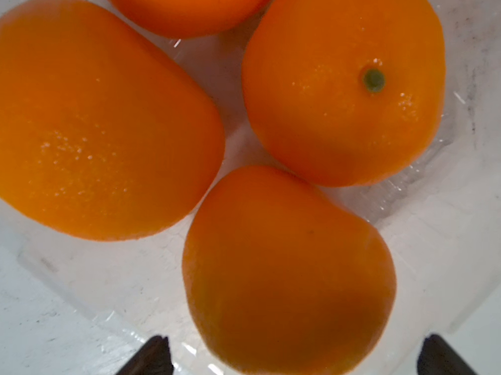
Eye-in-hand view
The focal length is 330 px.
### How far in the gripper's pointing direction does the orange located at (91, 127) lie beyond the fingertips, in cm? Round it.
2

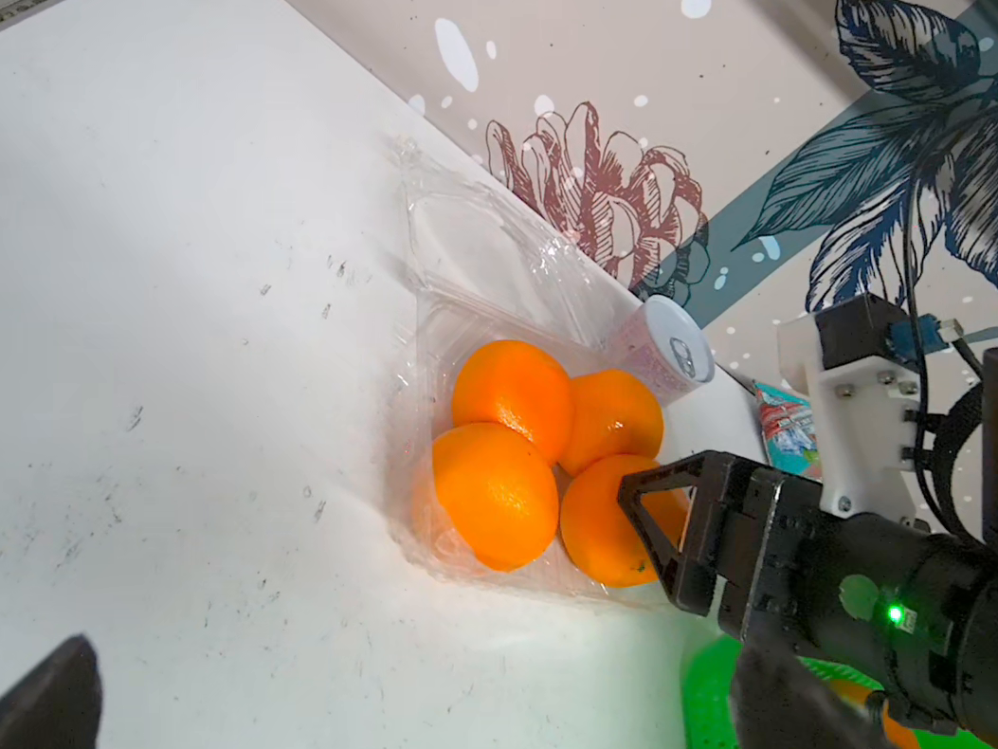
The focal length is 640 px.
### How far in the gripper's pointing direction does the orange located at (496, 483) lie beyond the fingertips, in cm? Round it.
19

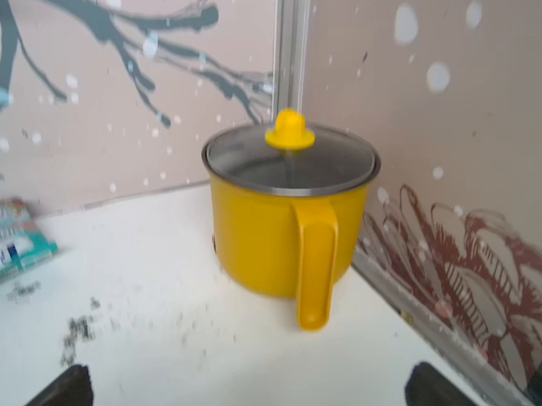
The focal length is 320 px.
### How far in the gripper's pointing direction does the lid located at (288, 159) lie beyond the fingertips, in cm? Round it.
21

